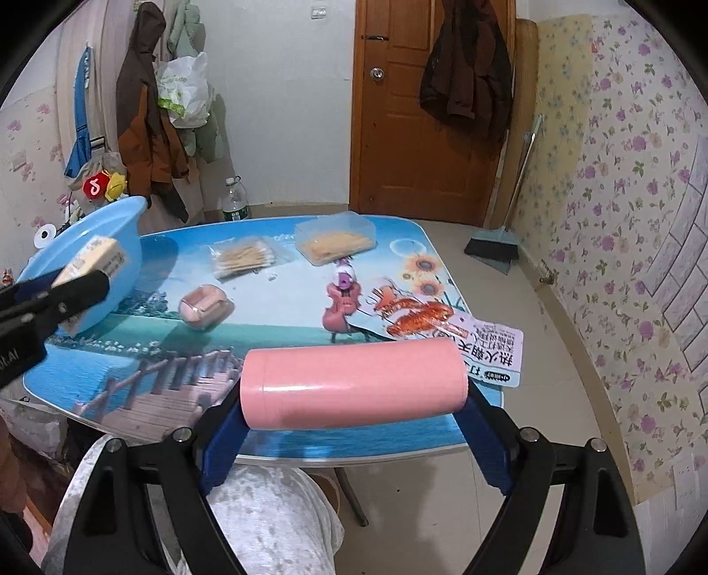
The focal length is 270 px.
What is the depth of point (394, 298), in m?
0.260
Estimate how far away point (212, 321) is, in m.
0.229
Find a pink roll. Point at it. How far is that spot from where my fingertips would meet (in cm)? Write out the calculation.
Where the fingertips would meet: at (357, 378), depth ≈ 12.9 cm
Pink roll: at (370, 384), depth ≈ 9.4 cm
Forward = object depth - fingertip depth = 9.4 - 12.9 = -3.5 cm
Right of the fingertips ≈ 0.4 cm
Down from the fingertips ≈ -0.8 cm
Distance = √(forward² + right² + down²) = √((-3.5)² + 0.4² + (-0.8)²) = 3.6 cm
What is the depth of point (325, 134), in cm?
131.3
